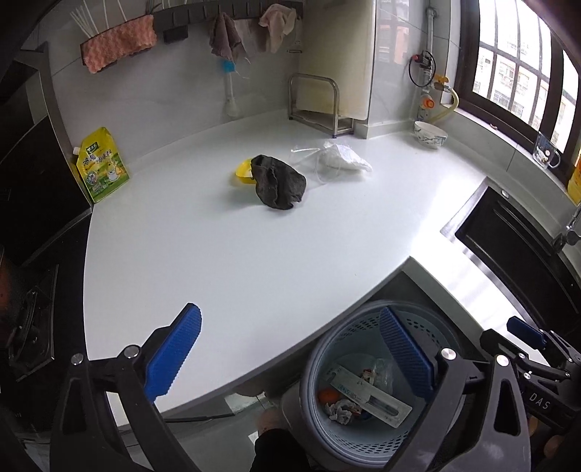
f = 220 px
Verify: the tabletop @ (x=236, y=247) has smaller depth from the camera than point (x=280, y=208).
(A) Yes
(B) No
A
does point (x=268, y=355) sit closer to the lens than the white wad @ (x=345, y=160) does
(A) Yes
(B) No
A
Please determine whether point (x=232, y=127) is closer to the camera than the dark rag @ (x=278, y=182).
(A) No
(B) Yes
A
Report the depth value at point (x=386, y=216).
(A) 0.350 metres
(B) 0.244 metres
A
